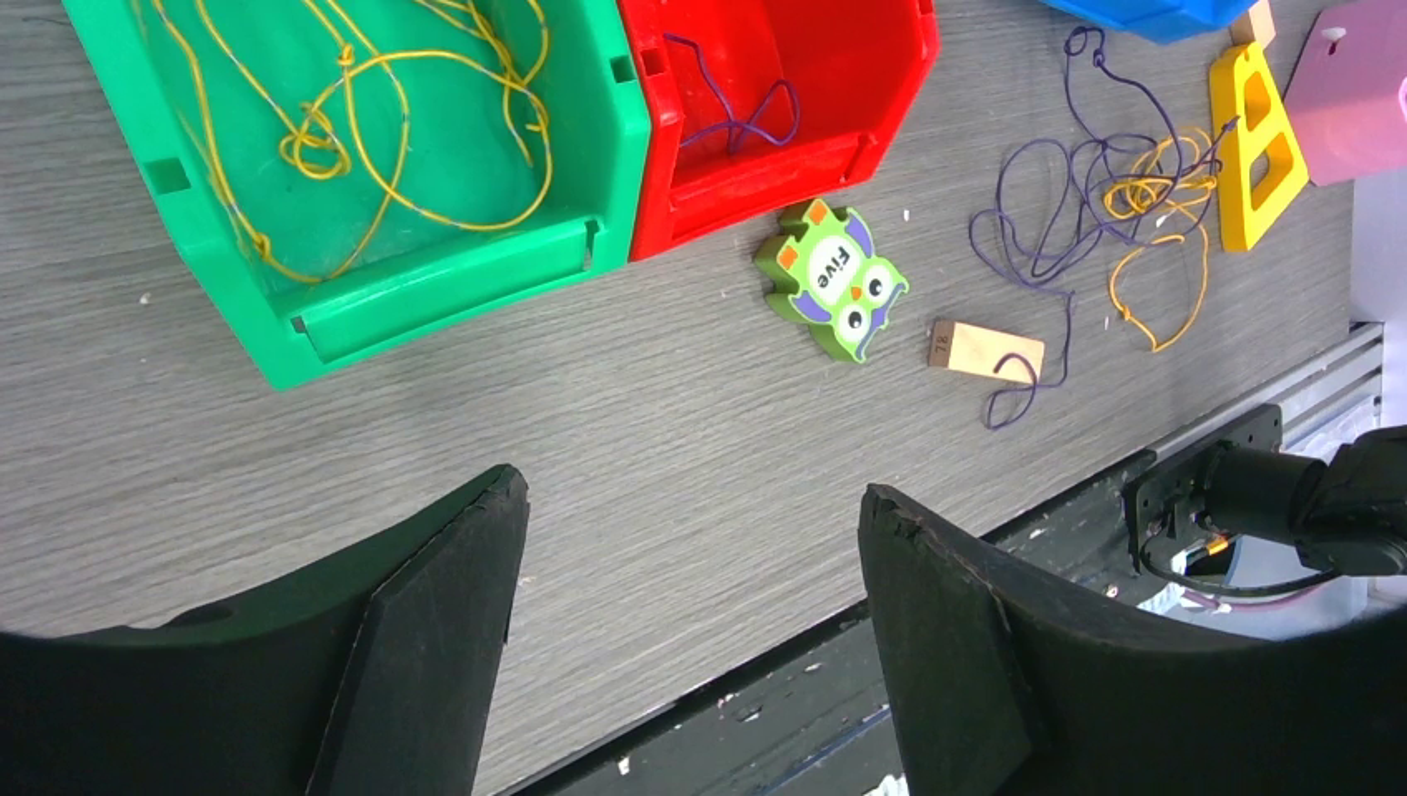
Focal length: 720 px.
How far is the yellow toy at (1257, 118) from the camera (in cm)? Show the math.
True size ≈ 12.9 cm
Edges: (1251, 43), (1267, 232)
Apparent size = sqrt((1267 - 1251)^2 + (232 - 43)^2) = 190 px
Depth = focal length * true size / apparent size = 720 * 12.9 / 190 = 48.9 cm
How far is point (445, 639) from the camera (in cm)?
10.3
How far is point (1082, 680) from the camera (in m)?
0.062
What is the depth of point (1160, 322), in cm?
48.5
